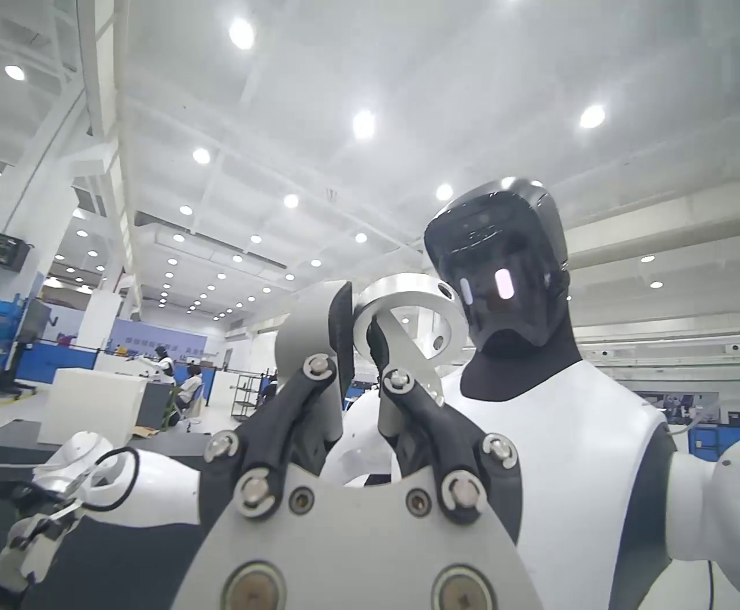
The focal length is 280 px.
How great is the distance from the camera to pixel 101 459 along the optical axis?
346 mm

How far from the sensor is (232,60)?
349.1 cm

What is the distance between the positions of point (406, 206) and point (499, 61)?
8.551 ft

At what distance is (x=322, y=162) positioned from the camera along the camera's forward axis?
4.778 meters

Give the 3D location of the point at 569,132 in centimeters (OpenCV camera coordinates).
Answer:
(303.6, -257.7, 380.2)

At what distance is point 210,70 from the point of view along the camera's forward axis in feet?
11.872

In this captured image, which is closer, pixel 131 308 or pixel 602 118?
pixel 602 118

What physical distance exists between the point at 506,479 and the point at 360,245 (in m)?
6.868

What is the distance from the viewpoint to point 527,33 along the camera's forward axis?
288.1 centimetres

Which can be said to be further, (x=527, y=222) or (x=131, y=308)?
(x=131, y=308)

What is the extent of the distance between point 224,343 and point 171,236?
10.325 ft

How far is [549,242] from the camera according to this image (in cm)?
31.1

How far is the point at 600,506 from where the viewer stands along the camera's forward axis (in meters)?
0.204

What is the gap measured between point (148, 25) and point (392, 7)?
10.201 ft

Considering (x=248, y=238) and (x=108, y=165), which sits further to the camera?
(x=248, y=238)

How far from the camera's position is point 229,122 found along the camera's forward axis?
4271mm

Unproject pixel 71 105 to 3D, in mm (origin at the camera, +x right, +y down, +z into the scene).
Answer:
(-4523, -3180, 3810)
